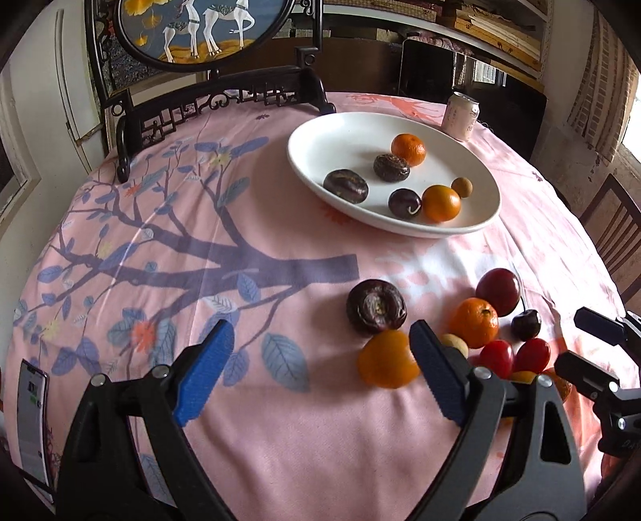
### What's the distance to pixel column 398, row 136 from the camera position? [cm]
26.9 cm

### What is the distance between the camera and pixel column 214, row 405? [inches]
4.8 in

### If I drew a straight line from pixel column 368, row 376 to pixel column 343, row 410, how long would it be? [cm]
3.0 cm

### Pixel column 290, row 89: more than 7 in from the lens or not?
Yes

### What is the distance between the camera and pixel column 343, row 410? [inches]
5.0 in

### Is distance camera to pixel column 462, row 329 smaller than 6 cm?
No

